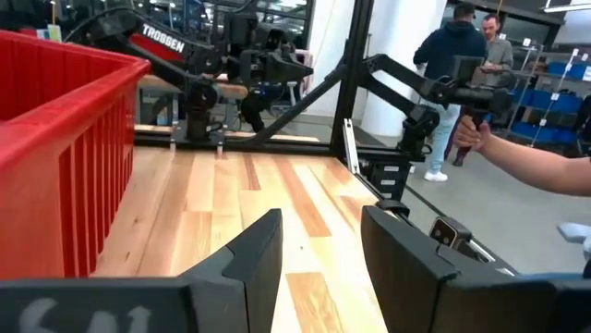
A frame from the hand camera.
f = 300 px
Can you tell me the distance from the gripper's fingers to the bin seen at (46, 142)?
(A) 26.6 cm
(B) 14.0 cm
(B) 14.0 cm
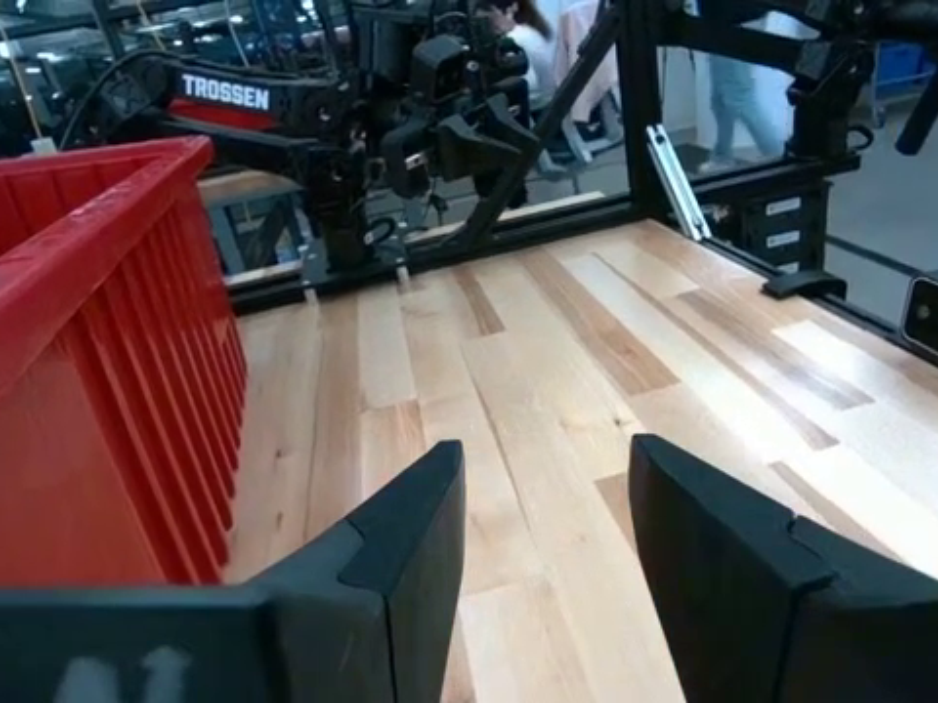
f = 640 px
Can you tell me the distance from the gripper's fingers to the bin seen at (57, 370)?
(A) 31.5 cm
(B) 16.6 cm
(B) 16.6 cm
